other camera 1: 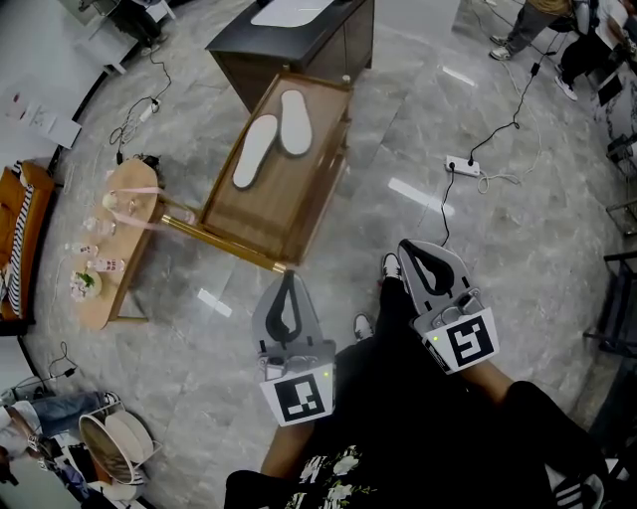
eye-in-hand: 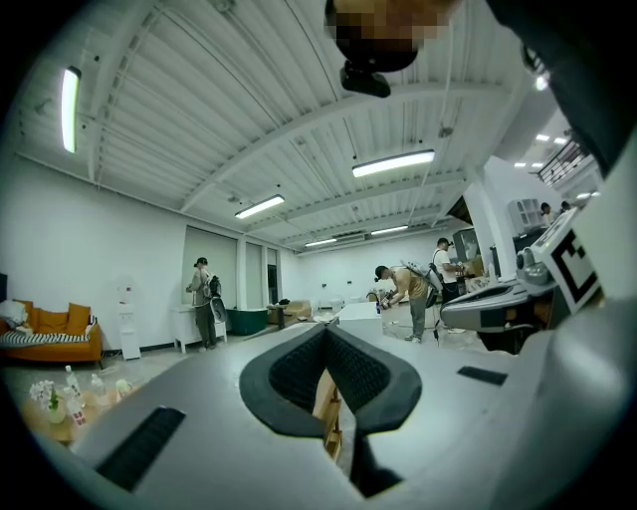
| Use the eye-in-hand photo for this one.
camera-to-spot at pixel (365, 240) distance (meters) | 4.77 |
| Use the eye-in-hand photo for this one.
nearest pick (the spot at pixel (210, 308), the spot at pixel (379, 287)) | spot at pixel (210, 308) |
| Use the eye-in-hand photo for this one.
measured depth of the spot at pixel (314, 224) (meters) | 4.37 |
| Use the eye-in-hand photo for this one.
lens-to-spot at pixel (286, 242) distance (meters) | 5.11 |
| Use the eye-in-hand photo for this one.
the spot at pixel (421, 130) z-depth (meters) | 1.43 |
